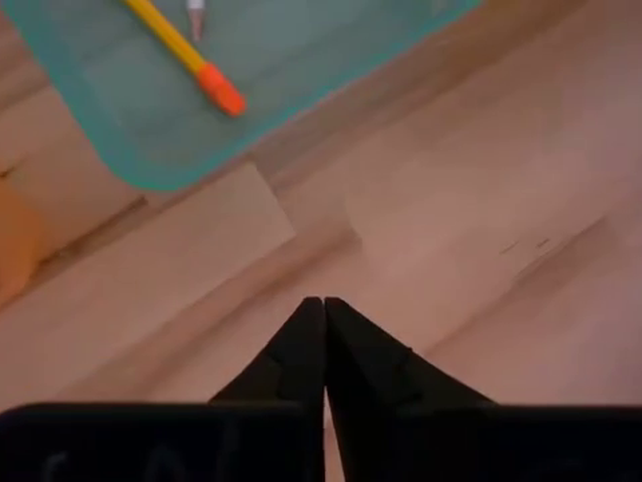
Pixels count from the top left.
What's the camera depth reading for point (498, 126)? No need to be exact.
approx. 24 cm
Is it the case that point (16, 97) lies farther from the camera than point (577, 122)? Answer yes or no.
no
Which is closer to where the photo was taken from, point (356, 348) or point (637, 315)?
point (356, 348)
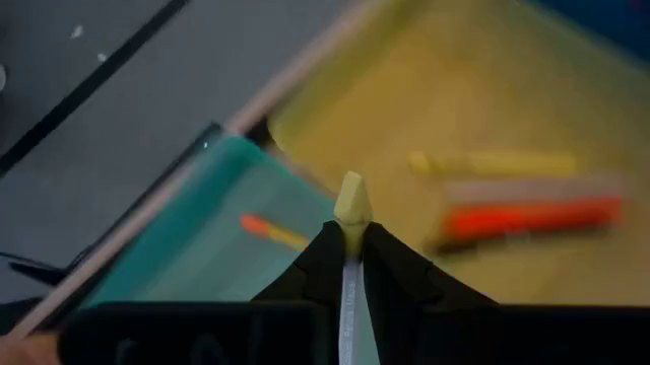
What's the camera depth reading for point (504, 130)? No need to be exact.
approx. 27 cm
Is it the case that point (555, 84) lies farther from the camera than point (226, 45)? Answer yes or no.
no
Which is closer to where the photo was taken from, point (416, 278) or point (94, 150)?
point (416, 278)
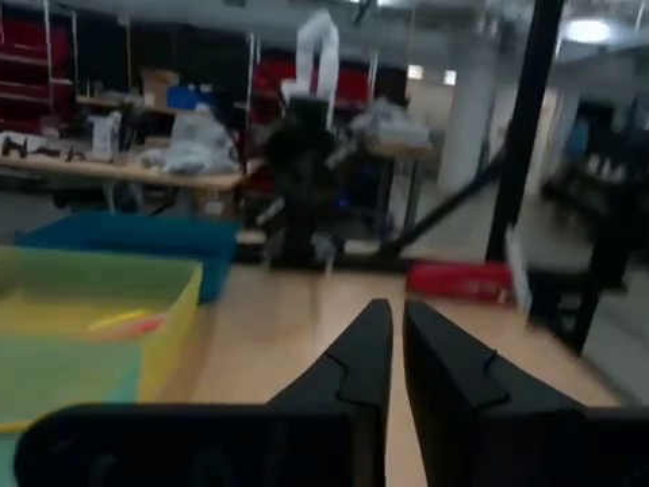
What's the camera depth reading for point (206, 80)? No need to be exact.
approx. 414 cm
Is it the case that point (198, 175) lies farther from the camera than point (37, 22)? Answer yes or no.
no
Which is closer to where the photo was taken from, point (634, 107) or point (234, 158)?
point (234, 158)
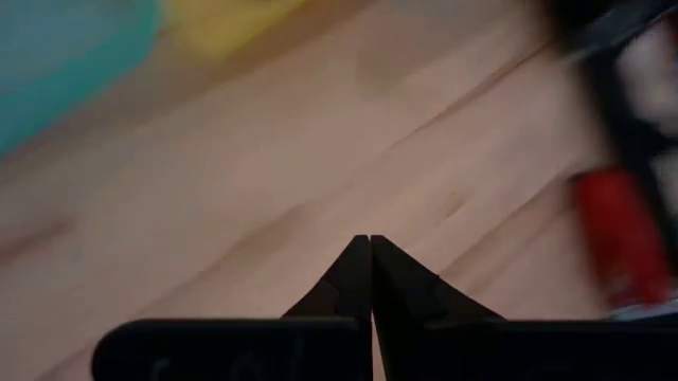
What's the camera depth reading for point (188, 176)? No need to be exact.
approx. 25 cm
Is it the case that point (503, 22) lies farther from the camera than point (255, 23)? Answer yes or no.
yes
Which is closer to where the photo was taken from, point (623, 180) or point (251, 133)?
point (251, 133)
